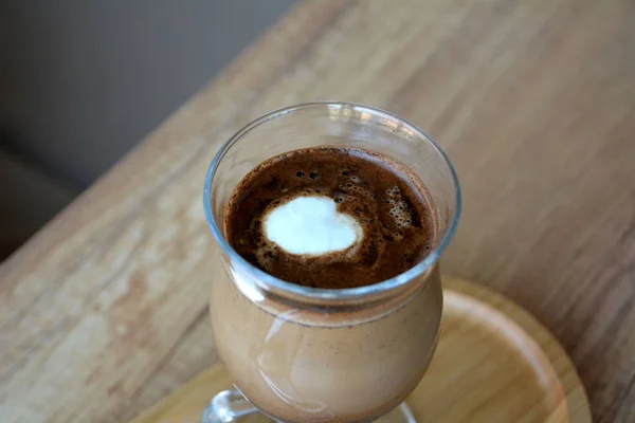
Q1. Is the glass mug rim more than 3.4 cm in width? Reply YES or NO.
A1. YES

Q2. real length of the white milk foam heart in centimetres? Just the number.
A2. 3.2

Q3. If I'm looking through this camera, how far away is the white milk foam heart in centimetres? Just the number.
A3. 33.6

